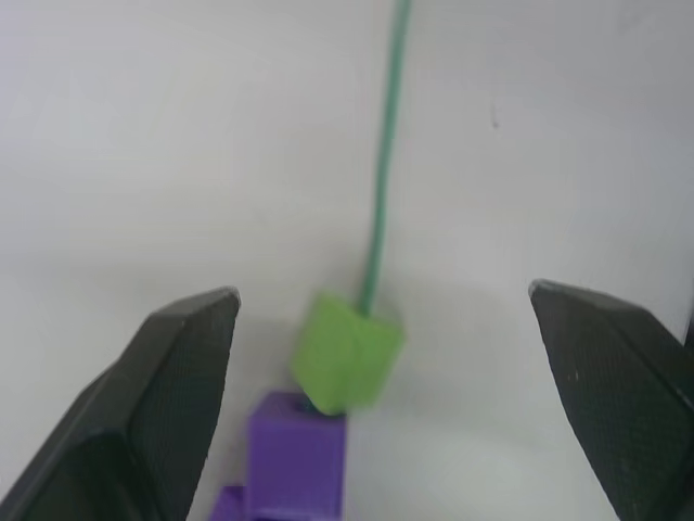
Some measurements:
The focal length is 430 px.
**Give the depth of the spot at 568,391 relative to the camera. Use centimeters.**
It's 8.3 centimeters away.

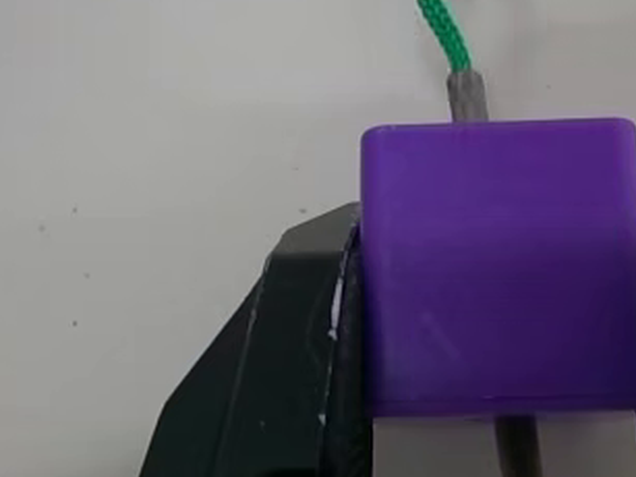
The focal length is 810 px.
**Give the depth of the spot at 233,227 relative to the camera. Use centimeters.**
It's 11.4 centimeters away.

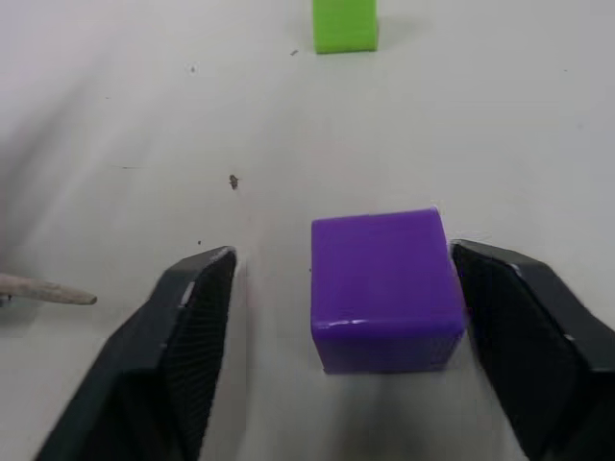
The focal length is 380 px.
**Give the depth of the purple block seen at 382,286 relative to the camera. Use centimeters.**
It's 7.8 centimeters away.

